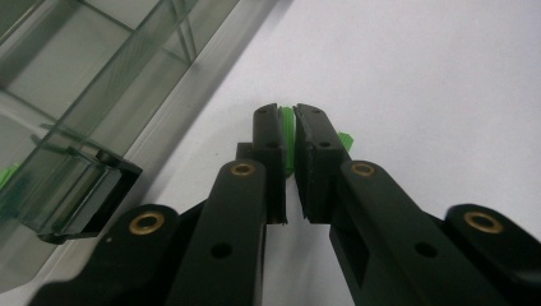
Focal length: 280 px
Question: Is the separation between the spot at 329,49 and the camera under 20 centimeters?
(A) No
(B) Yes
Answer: B

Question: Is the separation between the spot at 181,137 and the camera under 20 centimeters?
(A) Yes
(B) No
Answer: A

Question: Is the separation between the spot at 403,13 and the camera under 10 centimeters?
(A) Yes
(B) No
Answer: B

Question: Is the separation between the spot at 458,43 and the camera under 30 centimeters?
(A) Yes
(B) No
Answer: A

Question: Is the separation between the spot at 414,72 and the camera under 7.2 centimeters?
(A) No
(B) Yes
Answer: A

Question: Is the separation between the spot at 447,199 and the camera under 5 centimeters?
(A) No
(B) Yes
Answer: A

